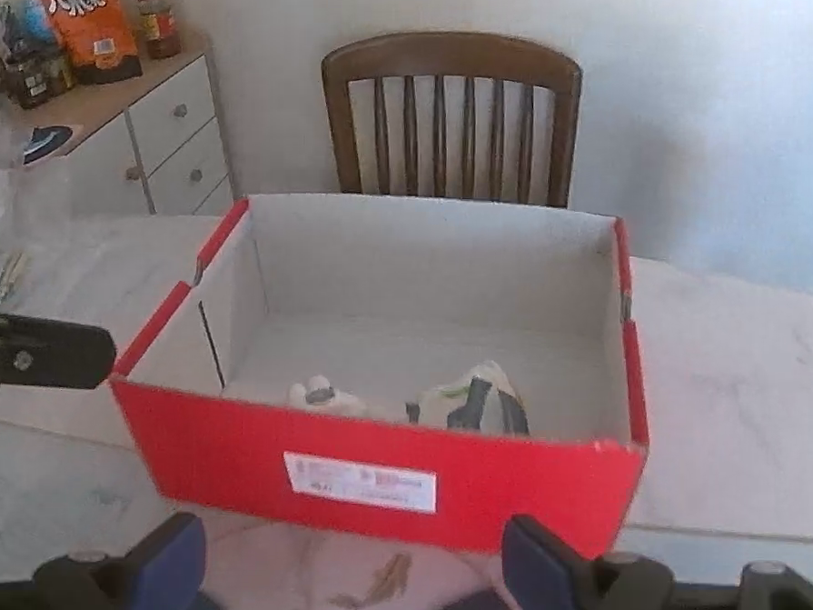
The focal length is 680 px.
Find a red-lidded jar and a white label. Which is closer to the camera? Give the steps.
Red-lidded jar: pixel (159, 20), depth ≈ 108.8 cm
White label: pixel (359, 479), depth ≈ 34.6 cm
Compare the depths: 34.6 < 108.8
Answer: white label
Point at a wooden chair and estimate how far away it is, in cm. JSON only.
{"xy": [453, 57], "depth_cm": 106.0}
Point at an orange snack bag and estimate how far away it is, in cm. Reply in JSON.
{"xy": [91, 15], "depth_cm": 98.1}
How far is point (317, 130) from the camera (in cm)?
126.3
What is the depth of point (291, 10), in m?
1.10
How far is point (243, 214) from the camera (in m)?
0.48
